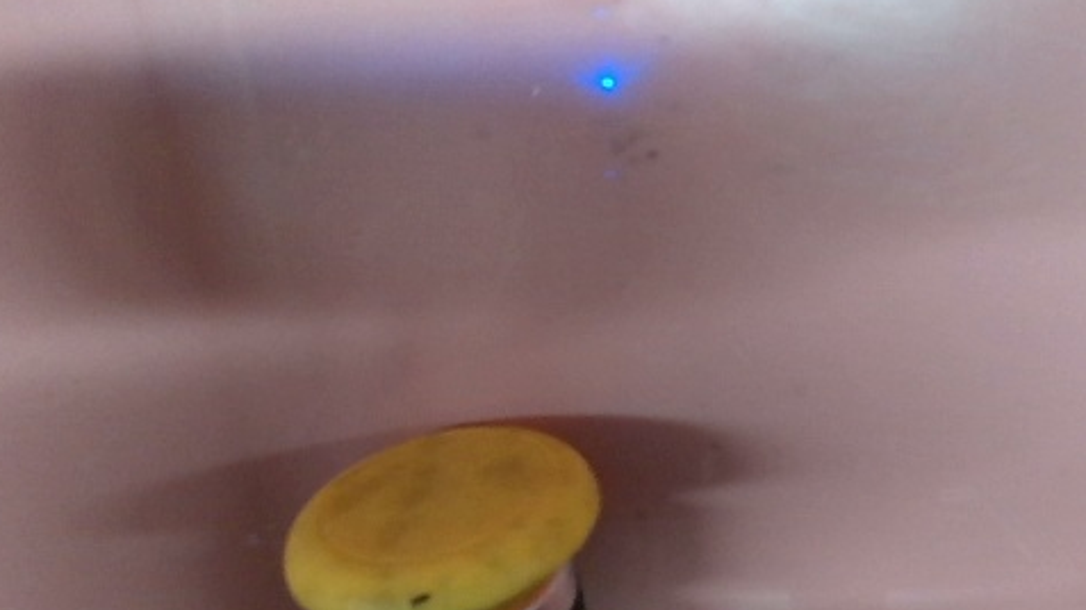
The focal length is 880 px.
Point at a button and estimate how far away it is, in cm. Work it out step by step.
Position in the image: (447, 529)
Edge pixels: (289, 590), (595, 480)
Apparent size = sqrt((595 - 289)^2 + (590 - 480)^2) = 325 px
Actual size: about 4.2 cm
Distance from the camera = focal length * actual size / apparent size = 880 * 4.2 / 325 = 11.4 cm
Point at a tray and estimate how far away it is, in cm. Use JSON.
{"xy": [934, 335], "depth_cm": 12.1}
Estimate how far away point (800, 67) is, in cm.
10.7
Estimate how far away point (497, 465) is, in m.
0.12
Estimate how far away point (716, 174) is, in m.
0.11
